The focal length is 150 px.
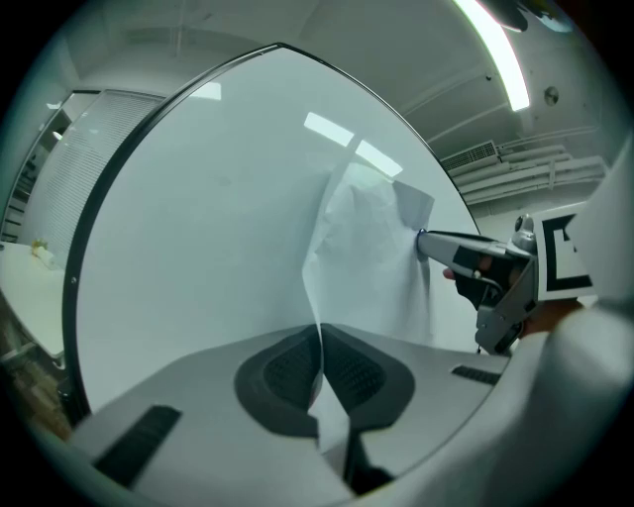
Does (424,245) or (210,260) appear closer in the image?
(210,260)

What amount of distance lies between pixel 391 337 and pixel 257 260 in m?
0.16

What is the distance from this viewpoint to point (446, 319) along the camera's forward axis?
21.5 cm

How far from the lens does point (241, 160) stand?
0.317ft

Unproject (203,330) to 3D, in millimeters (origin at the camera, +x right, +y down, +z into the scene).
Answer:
(-73, 49, 75)

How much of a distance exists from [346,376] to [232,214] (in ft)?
0.42

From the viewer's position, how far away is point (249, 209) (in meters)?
0.10

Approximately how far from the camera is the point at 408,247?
6.37 inches

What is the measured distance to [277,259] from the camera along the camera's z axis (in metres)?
0.10

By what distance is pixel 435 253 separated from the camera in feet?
0.46

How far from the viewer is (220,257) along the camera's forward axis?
0.09 m

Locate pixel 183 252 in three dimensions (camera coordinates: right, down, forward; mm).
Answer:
(-84, 0, 75)

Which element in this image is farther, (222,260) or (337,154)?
(337,154)

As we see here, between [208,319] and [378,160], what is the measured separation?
240 millimetres

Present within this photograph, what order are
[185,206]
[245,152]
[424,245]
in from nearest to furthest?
[185,206] < [245,152] < [424,245]

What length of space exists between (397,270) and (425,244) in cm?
5.0

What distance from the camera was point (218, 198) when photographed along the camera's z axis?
0.287ft

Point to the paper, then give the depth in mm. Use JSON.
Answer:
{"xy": [371, 248], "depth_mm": 142}
